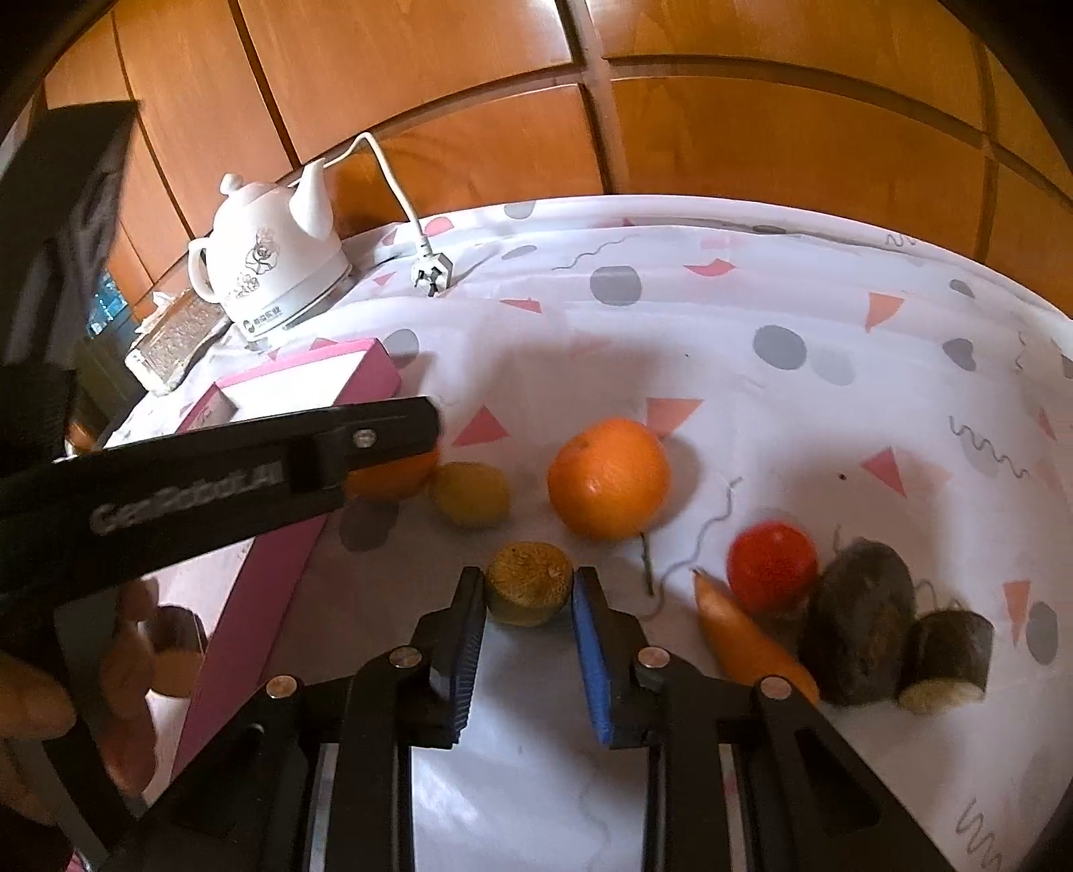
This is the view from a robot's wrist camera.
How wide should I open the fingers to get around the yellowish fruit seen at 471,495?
2.9 cm
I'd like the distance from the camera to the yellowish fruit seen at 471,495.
14.1 cm
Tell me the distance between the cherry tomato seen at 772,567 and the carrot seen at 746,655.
2.5 cm
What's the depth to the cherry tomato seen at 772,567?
9.7 cm
